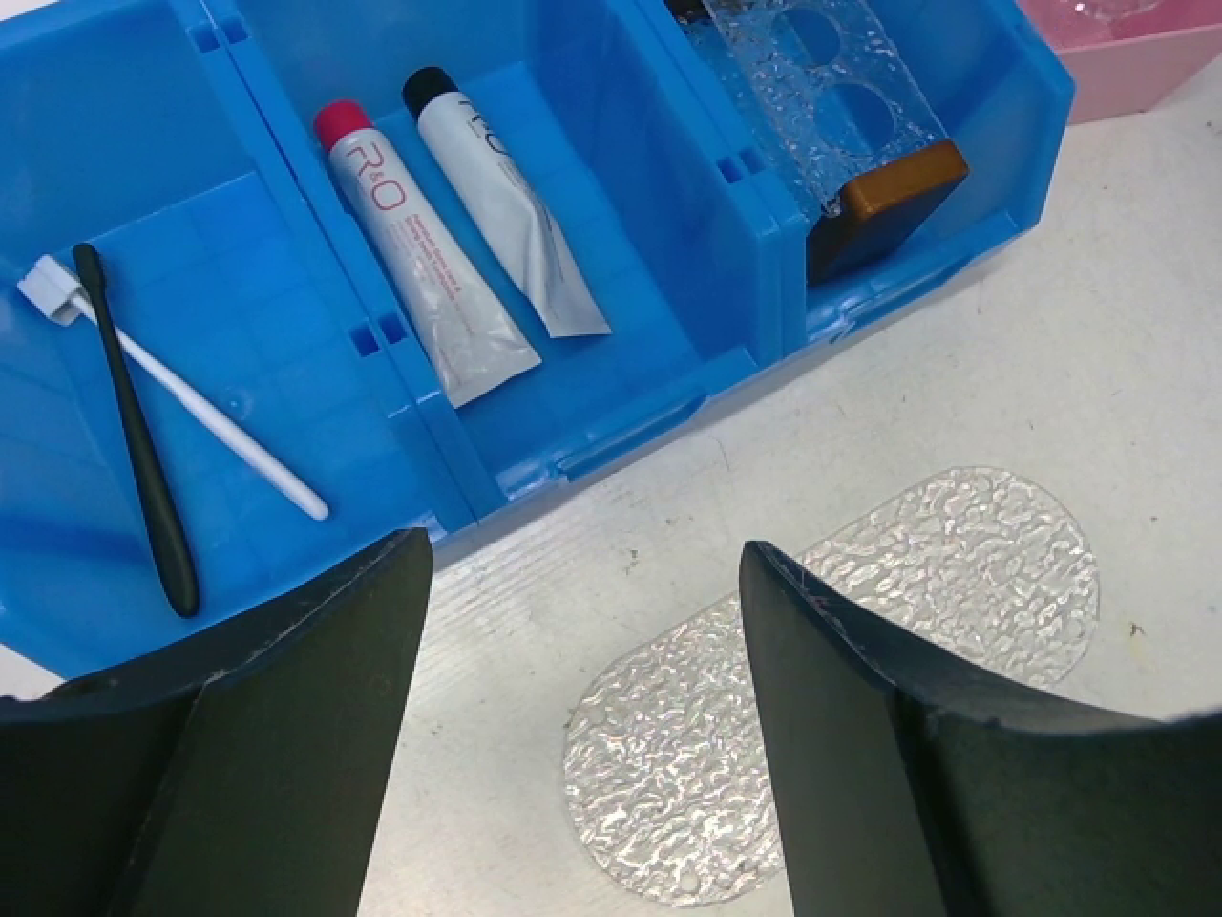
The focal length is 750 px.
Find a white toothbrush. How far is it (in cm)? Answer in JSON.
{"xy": [52, 287], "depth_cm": 34.0}
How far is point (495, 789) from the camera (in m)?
0.34
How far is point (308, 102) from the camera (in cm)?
35.4
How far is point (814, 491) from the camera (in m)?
0.38
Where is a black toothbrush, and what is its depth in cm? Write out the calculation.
Position in the image: (167, 539)
Opposite edges: (87, 244), (188, 616)
Apparent span = √((188 - 87)² + (616 - 244)²) = 385 px
Actual span ≈ 17.8 cm
Depth = focal length · actual span / apparent span = 750 · 17.8 / 385 = 34.7 cm
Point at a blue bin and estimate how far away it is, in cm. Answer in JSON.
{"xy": [159, 142], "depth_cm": 33.2}
